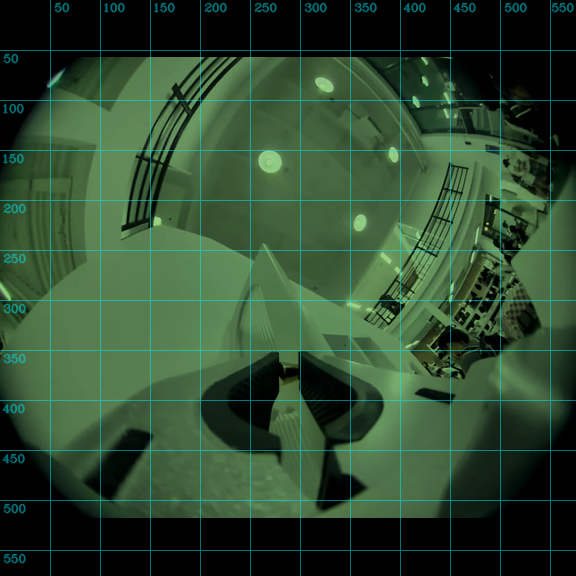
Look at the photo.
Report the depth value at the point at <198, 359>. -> 0.49 metres.
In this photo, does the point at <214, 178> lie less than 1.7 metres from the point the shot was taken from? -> No.
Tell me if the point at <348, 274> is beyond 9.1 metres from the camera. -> No.
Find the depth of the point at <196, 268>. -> 1.04 metres.
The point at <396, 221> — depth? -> 4.48 metres.
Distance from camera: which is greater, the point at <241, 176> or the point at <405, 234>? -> The point at <405, 234>.
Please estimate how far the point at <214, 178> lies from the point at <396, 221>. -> 6.81 metres.
